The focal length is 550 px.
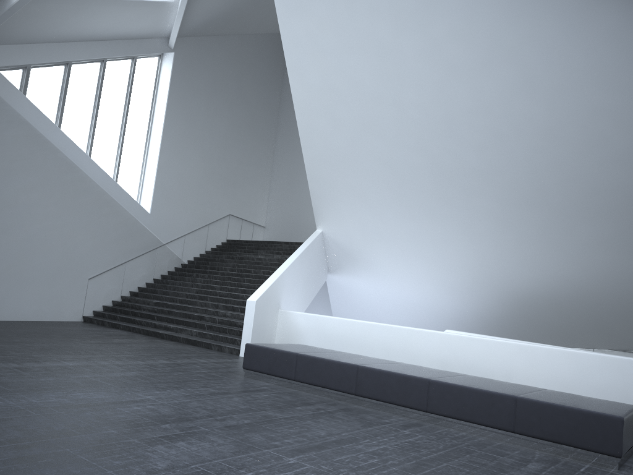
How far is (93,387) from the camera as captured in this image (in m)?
7.05

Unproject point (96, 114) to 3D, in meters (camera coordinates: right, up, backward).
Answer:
(-6.82, 3.83, -17.02)

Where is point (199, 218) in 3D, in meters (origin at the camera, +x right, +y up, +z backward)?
(-4.61, 0.75, -21.71)

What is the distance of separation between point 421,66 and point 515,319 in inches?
290

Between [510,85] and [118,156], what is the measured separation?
1288cm

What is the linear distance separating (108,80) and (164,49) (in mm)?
2537

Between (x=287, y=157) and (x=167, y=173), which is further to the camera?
(x=287, y=157)

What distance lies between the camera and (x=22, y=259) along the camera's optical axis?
1433cm

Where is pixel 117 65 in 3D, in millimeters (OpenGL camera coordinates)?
(-6476, 5610, -17863)

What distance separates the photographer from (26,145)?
14205mm

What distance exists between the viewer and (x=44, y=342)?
1071 centimetres

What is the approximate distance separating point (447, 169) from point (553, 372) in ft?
16.2

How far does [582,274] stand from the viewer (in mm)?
12010

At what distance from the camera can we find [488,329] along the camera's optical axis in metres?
15.7

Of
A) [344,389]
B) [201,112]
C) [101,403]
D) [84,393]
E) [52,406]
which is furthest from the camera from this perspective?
[201,112]

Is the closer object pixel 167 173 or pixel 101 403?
pixel 101 403

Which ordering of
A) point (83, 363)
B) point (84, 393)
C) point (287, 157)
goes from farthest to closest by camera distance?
point (287, 157)
point (83, 363)
point (84, 393)

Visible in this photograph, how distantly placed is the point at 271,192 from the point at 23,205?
45.7 ft

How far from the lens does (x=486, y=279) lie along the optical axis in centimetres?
1424

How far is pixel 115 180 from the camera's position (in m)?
18.0

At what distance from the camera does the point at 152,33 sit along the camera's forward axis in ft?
59.1

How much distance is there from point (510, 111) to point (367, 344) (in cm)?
577
